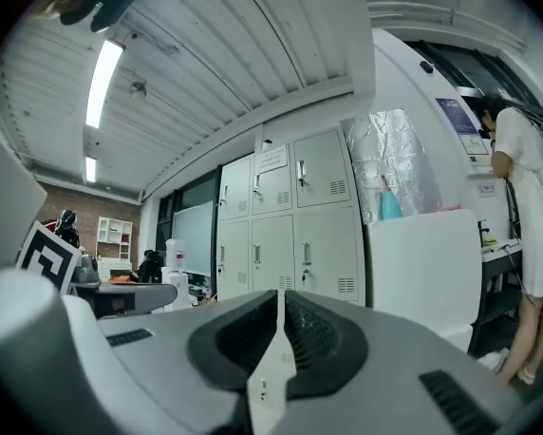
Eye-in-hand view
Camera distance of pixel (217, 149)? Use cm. around 197.3 cm
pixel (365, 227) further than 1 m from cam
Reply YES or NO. NO
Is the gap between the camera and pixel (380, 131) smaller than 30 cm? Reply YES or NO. NO
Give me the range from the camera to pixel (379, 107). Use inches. around 37.5 in
